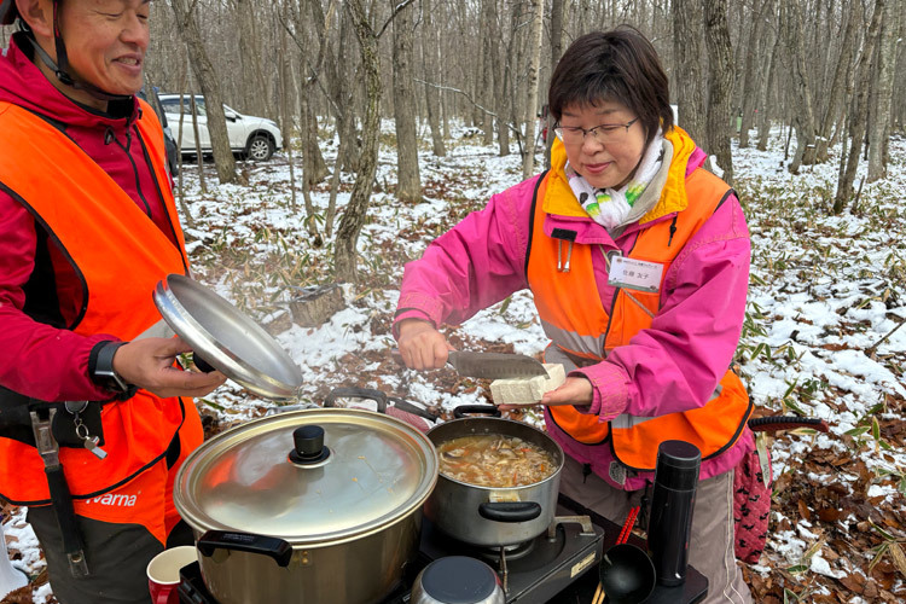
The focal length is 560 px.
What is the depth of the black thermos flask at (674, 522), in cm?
149.9
